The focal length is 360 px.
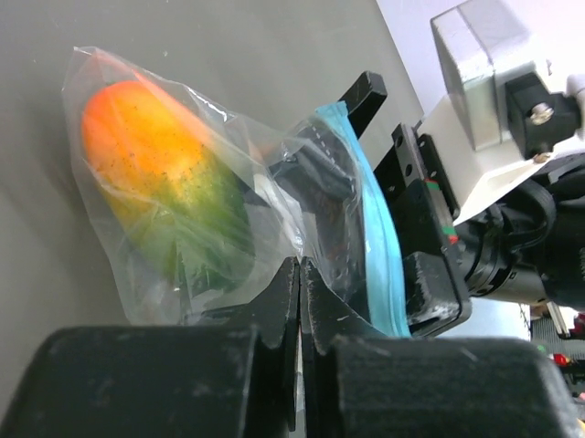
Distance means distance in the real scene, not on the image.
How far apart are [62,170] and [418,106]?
2.023 feet

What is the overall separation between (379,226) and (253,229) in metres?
0.054

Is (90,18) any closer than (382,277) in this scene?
No

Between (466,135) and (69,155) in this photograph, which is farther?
(69,155)

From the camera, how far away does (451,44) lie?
0.391 ft

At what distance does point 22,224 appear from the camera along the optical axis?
0.157 metres

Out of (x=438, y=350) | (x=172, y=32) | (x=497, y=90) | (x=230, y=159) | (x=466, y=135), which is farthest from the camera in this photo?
(x=172, y=32)

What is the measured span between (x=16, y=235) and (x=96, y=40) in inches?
4.78

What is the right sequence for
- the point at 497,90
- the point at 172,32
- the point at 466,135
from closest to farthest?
the point at 497,90, the point at 466,135, the point at 172,32

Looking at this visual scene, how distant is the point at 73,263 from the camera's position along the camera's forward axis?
0.554 ft

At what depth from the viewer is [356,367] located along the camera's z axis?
0.032m

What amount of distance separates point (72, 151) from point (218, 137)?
78 millimetres

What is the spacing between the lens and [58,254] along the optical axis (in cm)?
16.5

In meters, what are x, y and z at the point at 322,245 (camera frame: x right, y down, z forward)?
(0.011, 0.011, 0.151)

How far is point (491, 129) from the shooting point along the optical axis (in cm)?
12.6

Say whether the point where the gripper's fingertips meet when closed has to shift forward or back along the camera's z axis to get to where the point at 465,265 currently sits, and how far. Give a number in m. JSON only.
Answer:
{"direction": "forward", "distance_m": 0.034}

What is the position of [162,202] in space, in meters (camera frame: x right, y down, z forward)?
(-0.060, -0.008, 0.157)

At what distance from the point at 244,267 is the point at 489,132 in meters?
0.111

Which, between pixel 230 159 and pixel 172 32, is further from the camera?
pixel 172 32

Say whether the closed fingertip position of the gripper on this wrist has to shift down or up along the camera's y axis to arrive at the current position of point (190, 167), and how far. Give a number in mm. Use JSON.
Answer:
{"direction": "up", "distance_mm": 42}

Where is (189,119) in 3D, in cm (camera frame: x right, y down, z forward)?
(-4.9, -4.6, 16.3)

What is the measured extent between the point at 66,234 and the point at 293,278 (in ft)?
0.401

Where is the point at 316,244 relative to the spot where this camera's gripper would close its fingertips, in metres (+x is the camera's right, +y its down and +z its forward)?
(0.007, -0.009, 0.002)

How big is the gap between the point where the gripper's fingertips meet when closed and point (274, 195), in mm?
32

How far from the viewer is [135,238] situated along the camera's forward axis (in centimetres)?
17.1

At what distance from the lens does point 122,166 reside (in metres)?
0.155

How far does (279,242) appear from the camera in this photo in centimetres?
15.0
